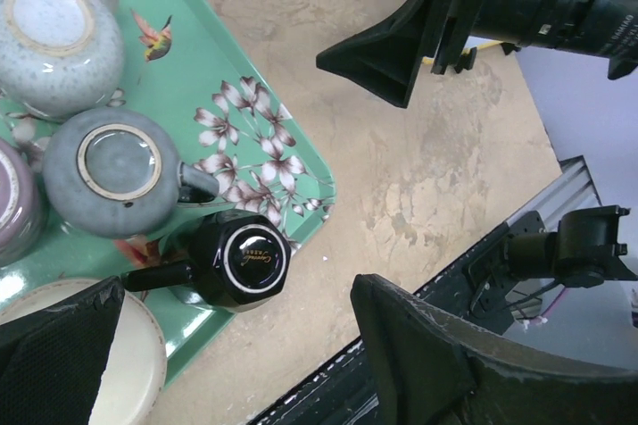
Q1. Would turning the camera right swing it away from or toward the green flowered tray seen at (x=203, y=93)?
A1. Away from

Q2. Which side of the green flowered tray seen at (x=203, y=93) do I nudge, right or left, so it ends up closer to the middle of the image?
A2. Left

